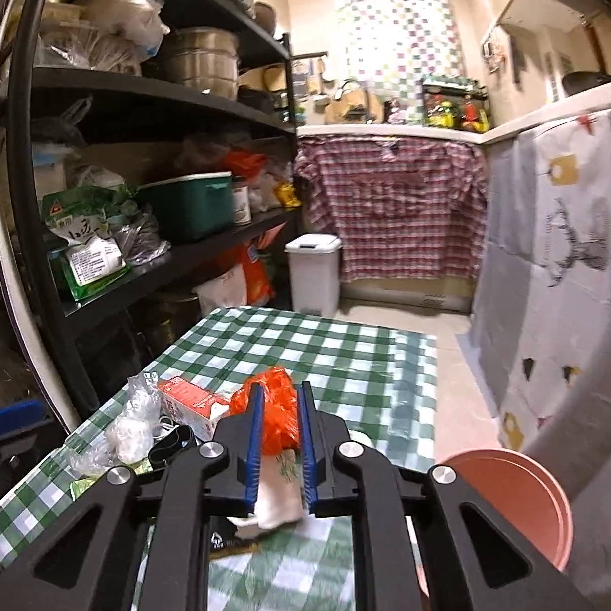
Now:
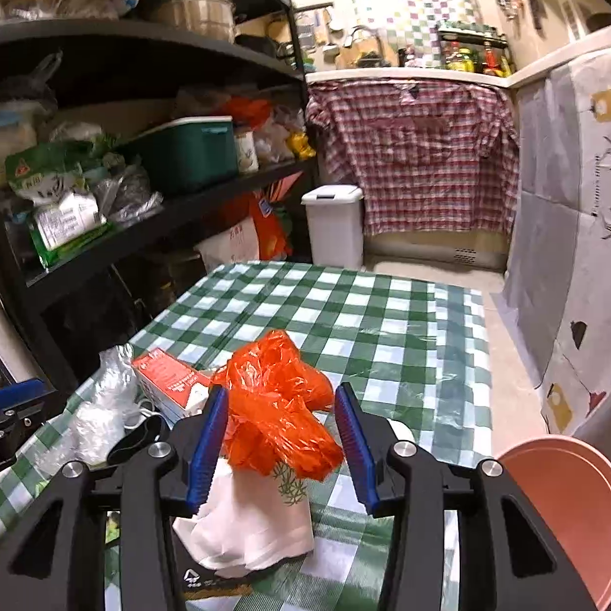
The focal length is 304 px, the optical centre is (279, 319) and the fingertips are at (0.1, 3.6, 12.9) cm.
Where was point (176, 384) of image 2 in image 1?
[198, 403]
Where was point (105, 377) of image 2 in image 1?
[136, 396]
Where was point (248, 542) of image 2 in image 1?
[260, 506]
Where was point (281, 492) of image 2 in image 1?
[280, 473]
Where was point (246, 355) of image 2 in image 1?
[257, 383]
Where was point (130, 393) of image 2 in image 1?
[157, 410]
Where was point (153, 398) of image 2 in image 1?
[174, 415]
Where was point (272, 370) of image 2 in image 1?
[276, 392]
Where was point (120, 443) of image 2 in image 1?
[156, 446]
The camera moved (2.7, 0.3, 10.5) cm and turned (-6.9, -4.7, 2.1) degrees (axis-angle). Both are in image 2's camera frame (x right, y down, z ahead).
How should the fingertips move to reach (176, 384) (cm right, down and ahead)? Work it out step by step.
Same point in image 1: (198, 403)
Lens distortion: small
Without the rotation = (198, 403) rotated by (6.9, 4.7, -2.1) degrees = (228, 366)
Shift in x = 228 - 176 = 52 px
Pixels from centre = 228 - 279 = -51 px
Depth = (focal length * move right - pixels from centre * move ahead) / shift = (304 * 2.7 - (-51) * 10.5) / 52 = (820.8 - (-535.5)) / 52 = 1356.3 / 52 = 26.1 cm
Right of the camera: about -9.5 cm
Down from the camera: about 6.0 cm
From the fingertips = (right, down, depth) - fingertips = (-9.5, 6.0, 26.1) - (0.1, 3.6, 12.9) = (-9.6, 2.4, 13.2) cm
If I closed now, would that point be between the fingertips? no
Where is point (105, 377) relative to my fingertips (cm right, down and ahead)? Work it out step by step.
Same point in image 1: (136, 396)
Lens distortion: too large to triangulate
Depth by eye: about 28.3 cm
Right of the camera: about -18.6 cm
Down from the camera: about 6.2 cm
From the fingertips = (right, down, depth) - fingertips = (-18.6, 6.2, 28.3) - (0.1, 3.6, 12.9) = (-18.7, 2.6, 15.4) cm
If I closed now, would that point be between the fingertips? no
